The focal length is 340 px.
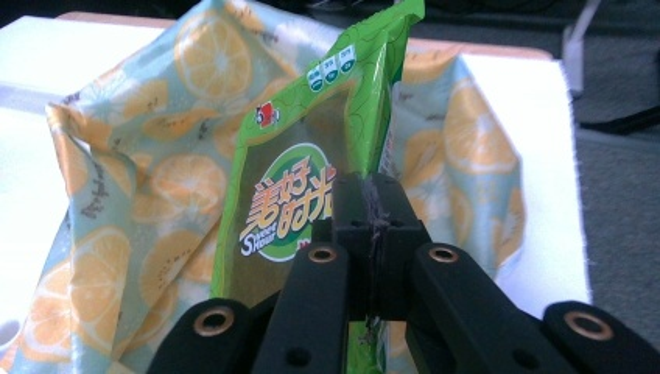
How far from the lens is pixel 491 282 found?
0.207 feet

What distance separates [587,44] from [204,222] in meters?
1.835

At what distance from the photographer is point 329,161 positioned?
0.429ft

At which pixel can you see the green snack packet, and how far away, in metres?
(312,178), 0.136 metres

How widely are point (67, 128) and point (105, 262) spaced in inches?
2.59

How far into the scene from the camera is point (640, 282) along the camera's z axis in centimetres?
80.4

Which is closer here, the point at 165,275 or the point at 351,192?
the point at 351,192

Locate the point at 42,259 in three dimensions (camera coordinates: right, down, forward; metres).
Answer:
(-0.211, 0.054, 0.248)

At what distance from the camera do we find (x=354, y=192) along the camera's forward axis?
0.096 metres

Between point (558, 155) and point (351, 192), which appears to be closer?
point (351, 192)

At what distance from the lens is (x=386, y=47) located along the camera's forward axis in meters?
0.108

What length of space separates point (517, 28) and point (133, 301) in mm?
1913

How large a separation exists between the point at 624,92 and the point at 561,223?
1426mm

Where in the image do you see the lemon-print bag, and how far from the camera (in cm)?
(157, 187), 21.4 cm

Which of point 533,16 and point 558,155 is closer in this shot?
point 558,155

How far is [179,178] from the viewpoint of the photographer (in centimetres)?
22.5

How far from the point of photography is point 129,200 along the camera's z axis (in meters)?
0.175

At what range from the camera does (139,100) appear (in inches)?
6.76

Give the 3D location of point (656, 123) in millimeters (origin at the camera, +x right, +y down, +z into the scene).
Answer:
(993, -190, 1023)
